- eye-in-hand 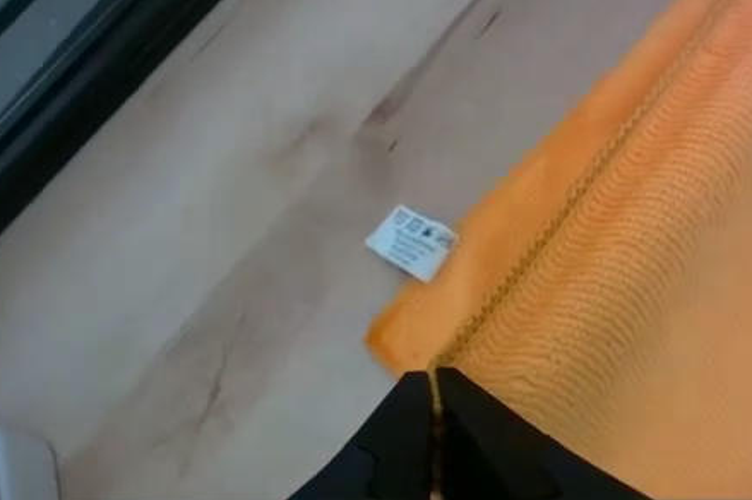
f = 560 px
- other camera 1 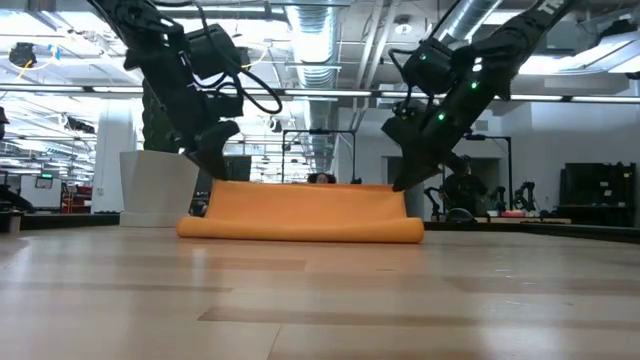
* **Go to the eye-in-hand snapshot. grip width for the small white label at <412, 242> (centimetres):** 2.7
